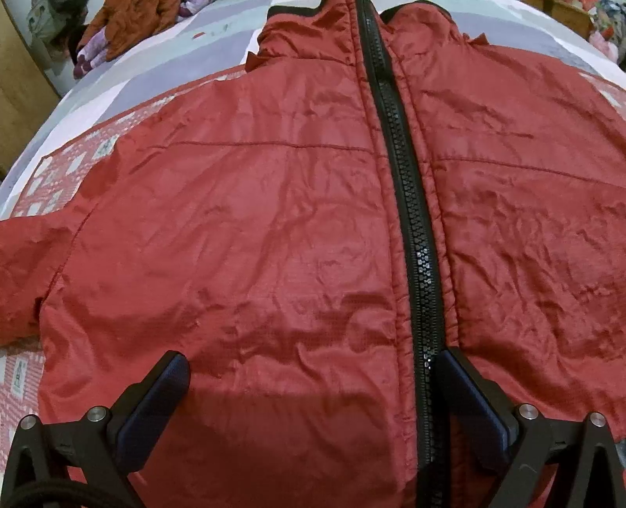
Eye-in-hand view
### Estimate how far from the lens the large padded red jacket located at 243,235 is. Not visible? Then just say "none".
That's 0.118 m.

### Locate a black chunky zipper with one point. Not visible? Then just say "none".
411,219

